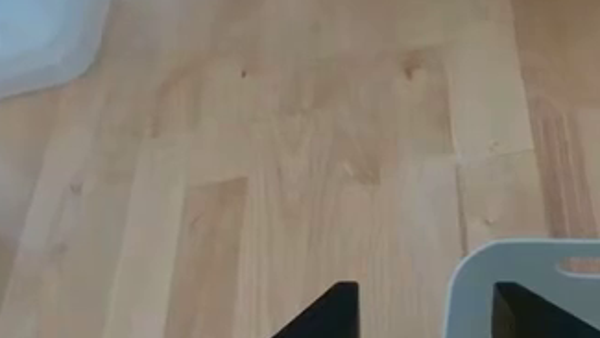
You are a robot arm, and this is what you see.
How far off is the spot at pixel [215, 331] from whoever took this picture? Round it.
Somewhere near 36 centimetres.

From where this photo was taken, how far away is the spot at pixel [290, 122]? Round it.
It's 42 centimetres away.

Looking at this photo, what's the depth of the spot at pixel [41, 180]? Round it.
About 50 centimetres.

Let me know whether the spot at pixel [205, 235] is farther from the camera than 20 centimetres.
Yes.

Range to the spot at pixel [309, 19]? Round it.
I'd estimate 47 centimetres.

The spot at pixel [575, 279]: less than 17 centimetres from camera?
No.

